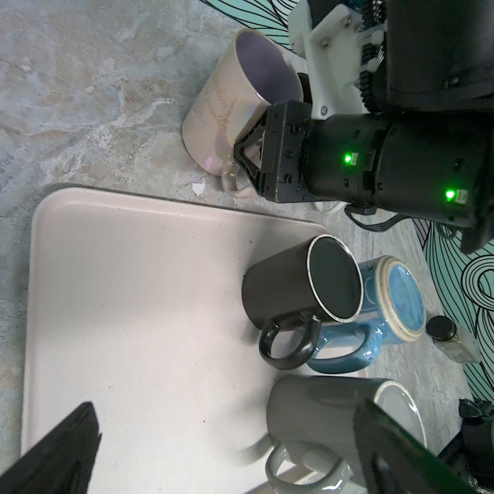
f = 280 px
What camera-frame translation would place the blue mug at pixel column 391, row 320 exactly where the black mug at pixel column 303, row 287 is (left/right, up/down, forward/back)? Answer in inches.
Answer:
left 3.6, up 1.3, back 0.7
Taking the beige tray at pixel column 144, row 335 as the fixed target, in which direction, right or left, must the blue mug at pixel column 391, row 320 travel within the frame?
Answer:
left
